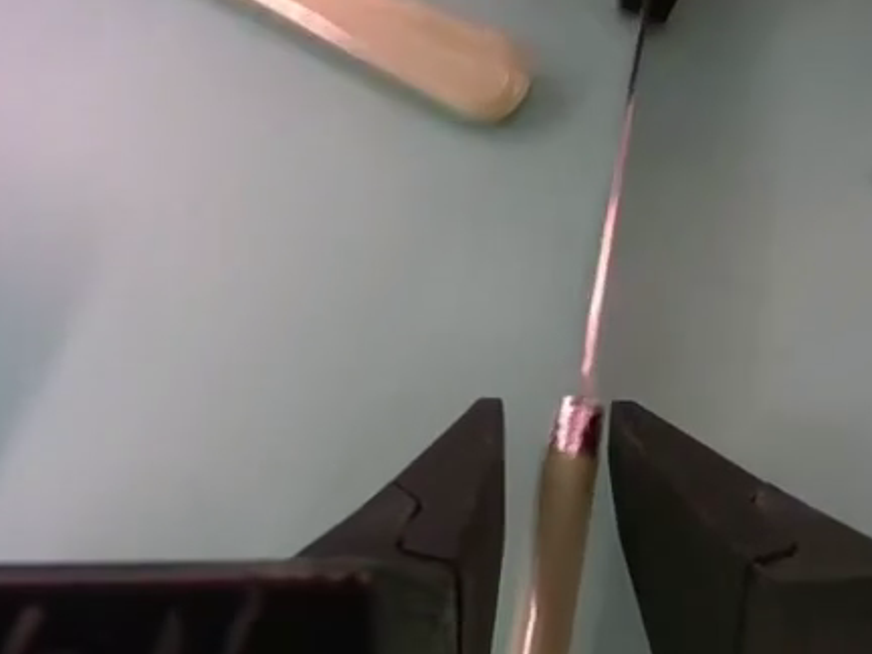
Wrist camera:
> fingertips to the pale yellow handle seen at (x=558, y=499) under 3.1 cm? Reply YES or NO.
YES.
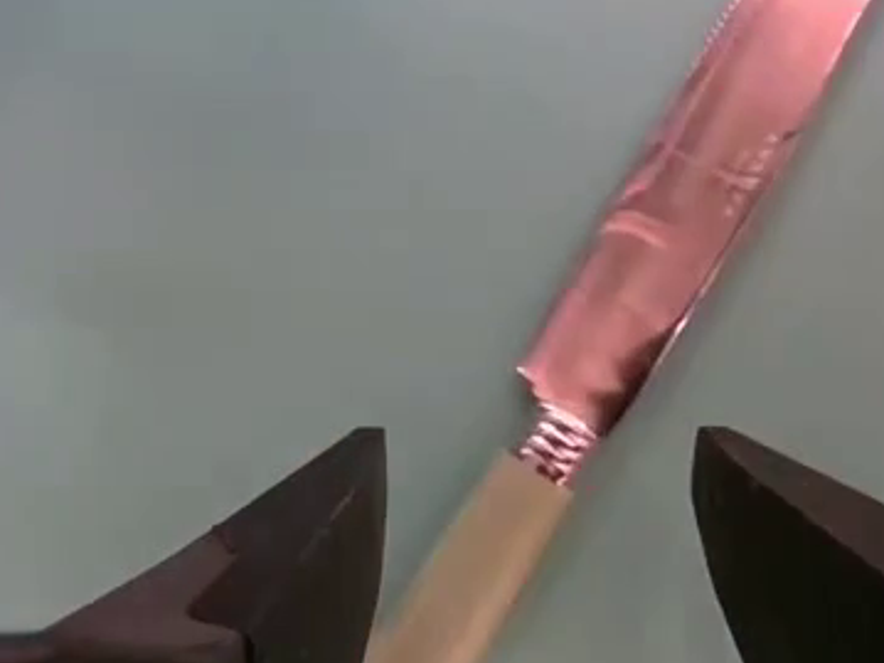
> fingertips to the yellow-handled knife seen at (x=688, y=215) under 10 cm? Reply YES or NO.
YES.
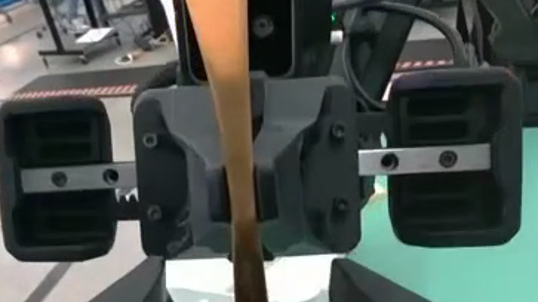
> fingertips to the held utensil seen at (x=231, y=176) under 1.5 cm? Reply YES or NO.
NO.
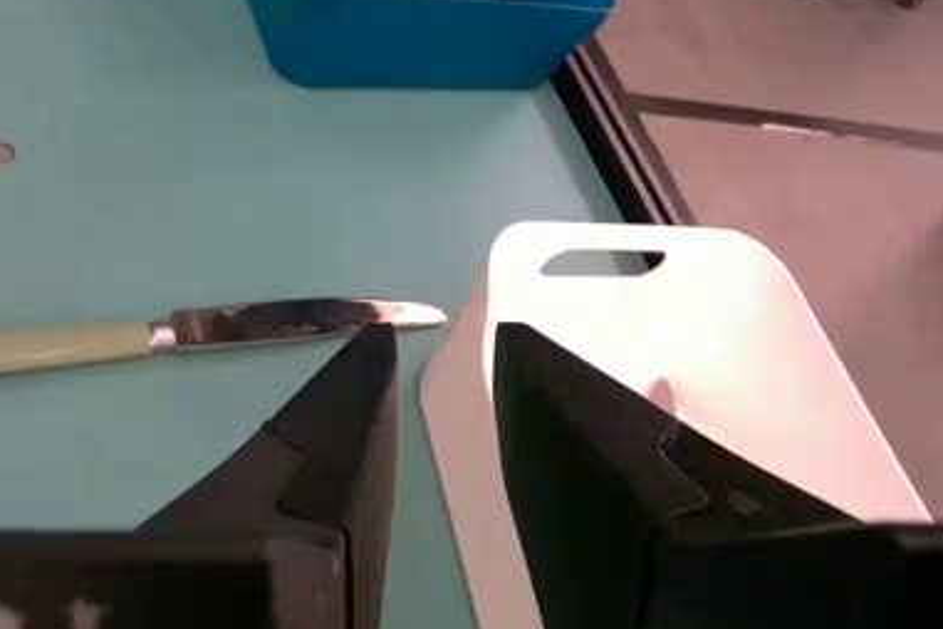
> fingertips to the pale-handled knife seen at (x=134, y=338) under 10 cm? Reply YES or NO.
NO.
